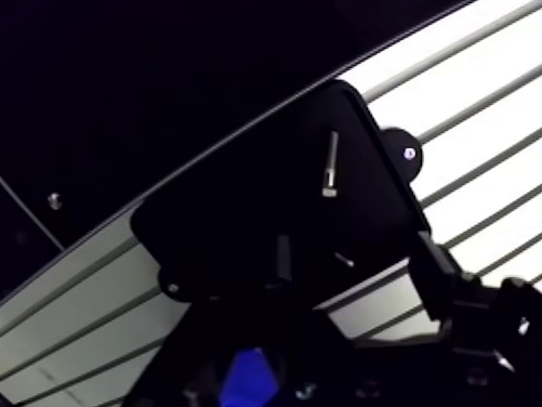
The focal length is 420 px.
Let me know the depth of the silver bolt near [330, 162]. 29.4cm
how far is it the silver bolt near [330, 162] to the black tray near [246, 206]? 7.2cm
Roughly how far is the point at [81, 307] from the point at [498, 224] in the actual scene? 40.0cm
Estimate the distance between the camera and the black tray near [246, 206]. 31.7cm
